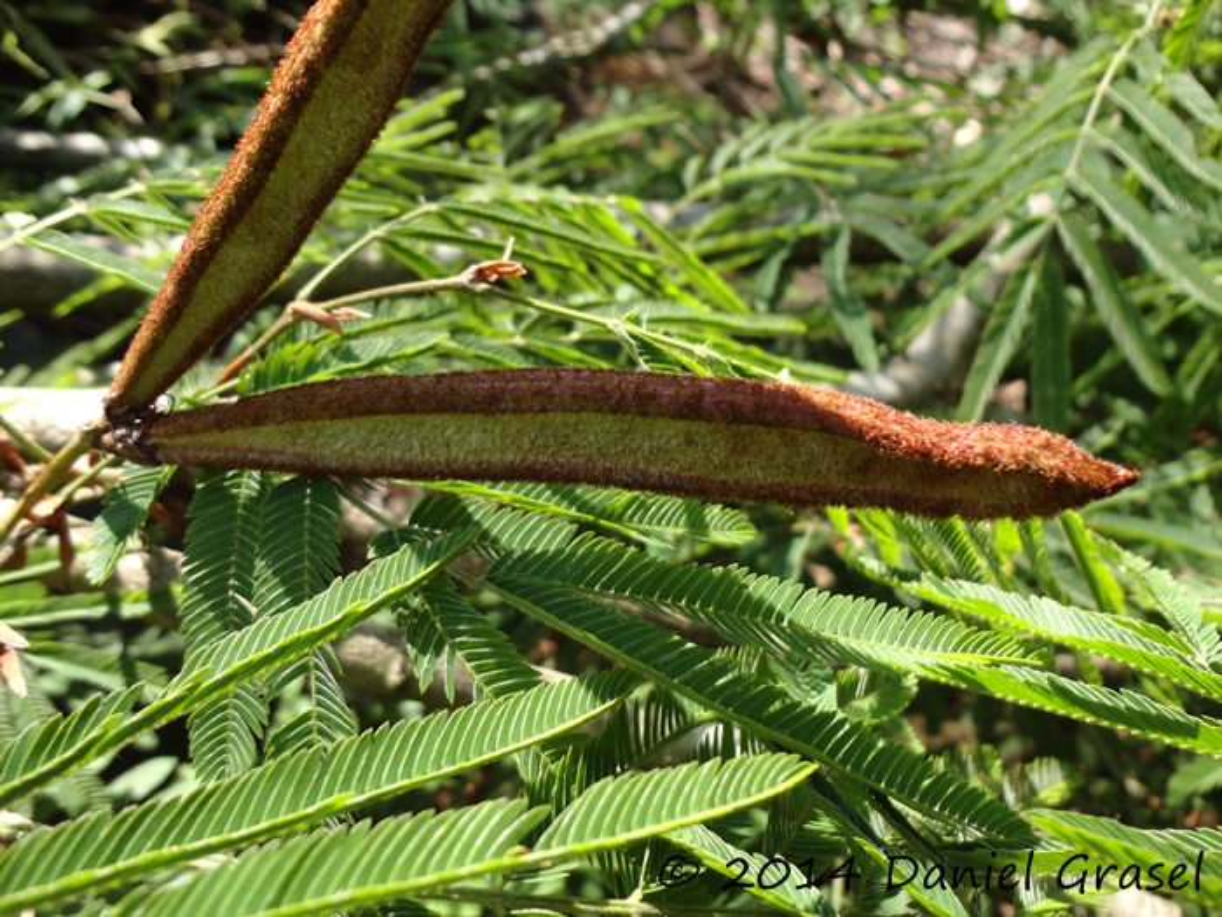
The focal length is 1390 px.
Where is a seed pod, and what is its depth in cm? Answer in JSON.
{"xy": [639, 439], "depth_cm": 13.7}
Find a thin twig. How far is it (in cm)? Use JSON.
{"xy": [412, 289], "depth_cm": 17.1}
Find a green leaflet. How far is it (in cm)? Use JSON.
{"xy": [760, 706], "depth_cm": 13.9}
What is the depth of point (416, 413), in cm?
13.9
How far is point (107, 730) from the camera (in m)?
0.116
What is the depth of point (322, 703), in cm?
14.4
